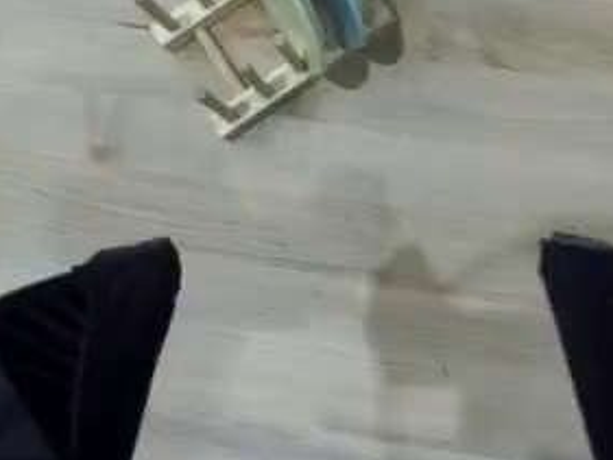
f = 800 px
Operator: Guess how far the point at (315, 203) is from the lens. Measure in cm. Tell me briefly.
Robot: 48.1 cm or so.
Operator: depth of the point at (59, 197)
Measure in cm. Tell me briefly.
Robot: Looks like 51.3 cm.
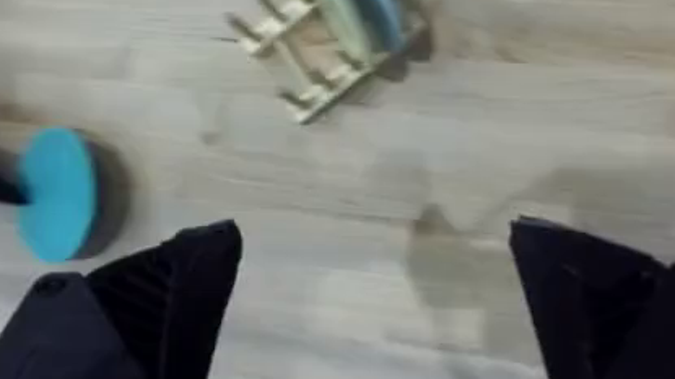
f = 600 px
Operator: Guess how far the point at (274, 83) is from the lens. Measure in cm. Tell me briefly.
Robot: 49.4 cm or so.
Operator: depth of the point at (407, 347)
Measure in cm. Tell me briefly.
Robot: Looks like 45.8 cm.
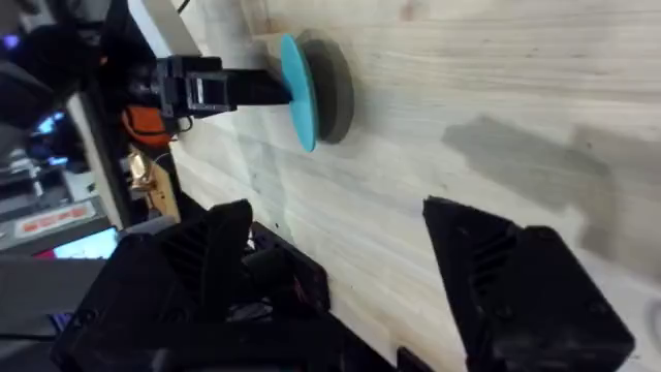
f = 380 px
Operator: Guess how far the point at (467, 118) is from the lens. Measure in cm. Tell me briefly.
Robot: 25.7 cm or so.
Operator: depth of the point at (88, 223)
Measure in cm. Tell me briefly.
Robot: Looks like 278.4 cm.
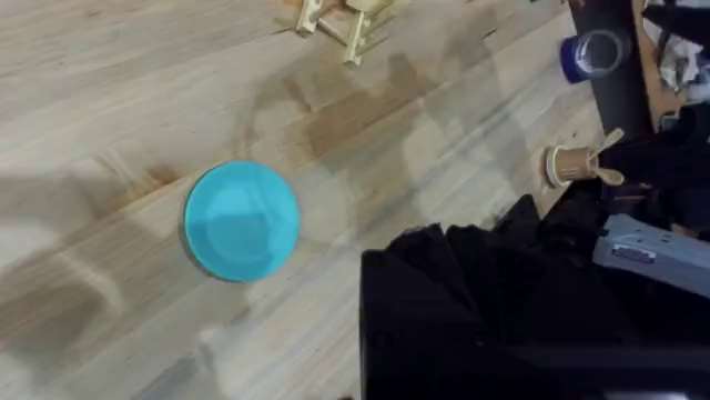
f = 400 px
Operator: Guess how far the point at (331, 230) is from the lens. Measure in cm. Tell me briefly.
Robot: 45.8 cm or so.
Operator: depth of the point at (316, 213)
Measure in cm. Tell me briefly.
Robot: Looks like 44.8 cm.
